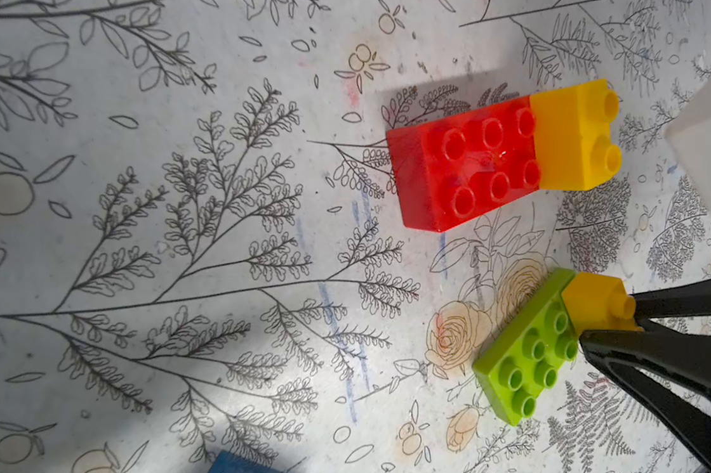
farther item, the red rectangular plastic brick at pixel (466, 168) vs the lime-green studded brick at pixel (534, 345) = lime-green studded brick
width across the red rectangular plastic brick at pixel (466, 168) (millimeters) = 31
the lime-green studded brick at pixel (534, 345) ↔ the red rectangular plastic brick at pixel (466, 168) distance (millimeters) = 80
